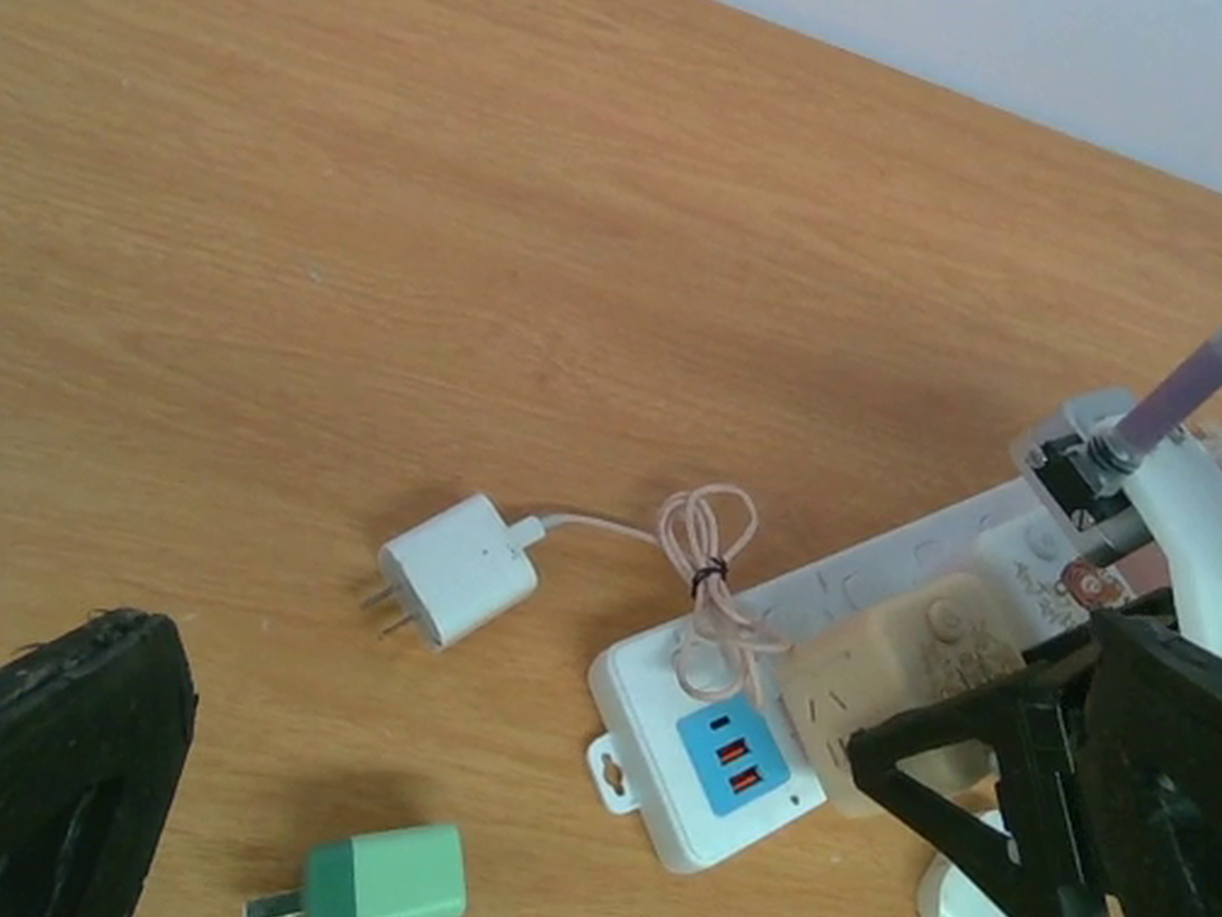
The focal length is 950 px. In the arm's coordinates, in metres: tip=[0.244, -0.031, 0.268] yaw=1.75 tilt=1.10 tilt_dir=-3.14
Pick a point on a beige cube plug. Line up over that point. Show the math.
Beige cube plug: at (917, 648)
Where the gripper would land: (363, 880)
Error right in the image ≈ 0.148 m
Error up in the image ≈ 0.064 m
Image right, in the arm's axes = (cos(yaw), sin(yaw)) = (cos(1.75), sin(1.75)) = (-0.178, 0.984)
Image up, in the arm's axes = (-sin(yaw), cos(yaw)) = (-0.984, -0.178)
Move = error right · image right + error up · image up = 0.148 · (-0.178, 0.984) + 0.064 · (-0.984, -0.178) = (-0.089, 0.134) m
New position = tip + move = (0.244, -0.031) + (-0.089, 0.134) = (0.155, 0.103) m
Length of the move = √((-0.089)² + 0.134²) = 0.161 m
Lined up before moving (within 0.02 m)? 0.161 ≥ 0.02, so no
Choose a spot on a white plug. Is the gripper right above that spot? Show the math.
White plug: at (454, 571)
Where the gripper would land: (363, 880)
Error right in the image ≈ 0.016 m
Error up in the image ≈ 0.100 m
Image right, in the arm's axes = (cos(yaw), sin(yaw)) = (cos(1.75), sin(1.75)) = (-0.178, 0.984)
Image up, in the arm's axes = (-sin(yaw), cos(yaw)) = (-0.984, -0.178)
Move = error right · image right + error up · image up = 0.016 · (-0.178, 0.984) + 0.100 · (-0.984, -0.178) = (-0.101, -0.002) m
New position = tip + move = (0.244, -0.031) + (-0.101, -0.002) = (0.143, -0.033) m
Length of the move = √((-0.101)² + (-0.002)²) = 0.101 m
Lined up (within 0.02 m)? 0.101 ≥ 0.02, so no
